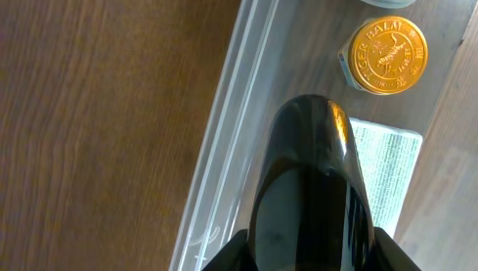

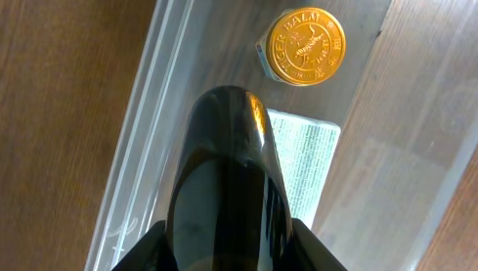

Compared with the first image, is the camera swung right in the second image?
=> yes
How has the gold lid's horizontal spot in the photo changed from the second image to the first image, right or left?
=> right
